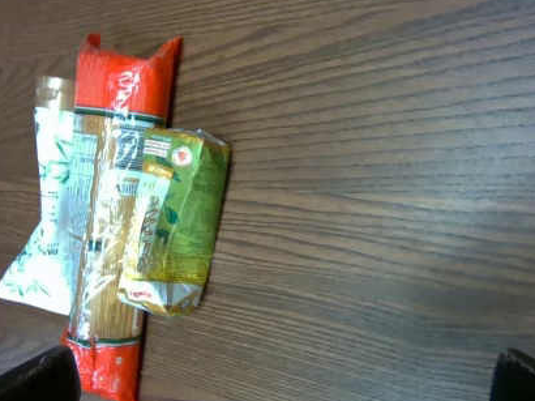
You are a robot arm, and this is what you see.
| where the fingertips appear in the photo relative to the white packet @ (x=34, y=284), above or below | below |
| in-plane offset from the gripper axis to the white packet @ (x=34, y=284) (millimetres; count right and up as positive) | [-229, -144] |
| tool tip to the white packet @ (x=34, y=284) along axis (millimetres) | 248 |
